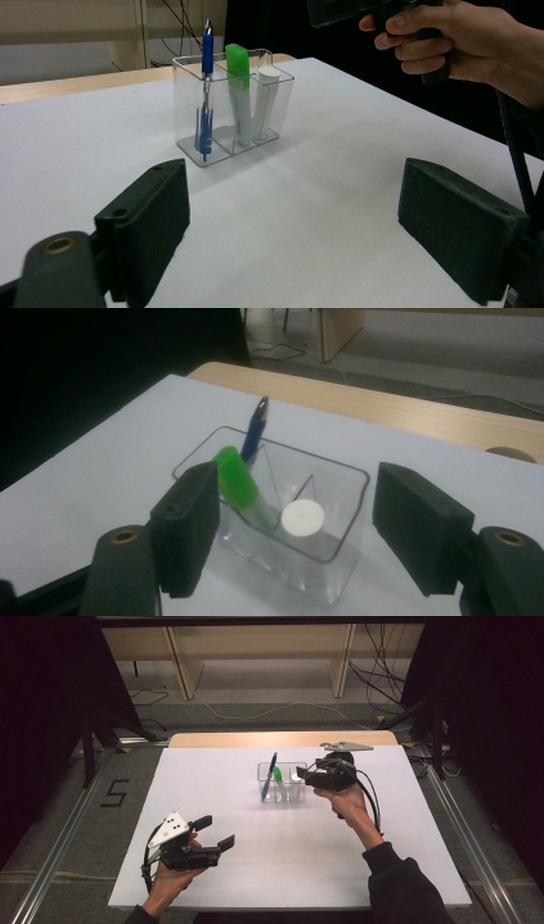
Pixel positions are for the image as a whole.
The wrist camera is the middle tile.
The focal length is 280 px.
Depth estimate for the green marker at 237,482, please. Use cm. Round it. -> Around 18 cm.
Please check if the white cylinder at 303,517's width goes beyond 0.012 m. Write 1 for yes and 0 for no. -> 1
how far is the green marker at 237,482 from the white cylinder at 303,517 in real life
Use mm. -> Around 47 mm.
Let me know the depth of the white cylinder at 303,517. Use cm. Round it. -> Around 17 cm.
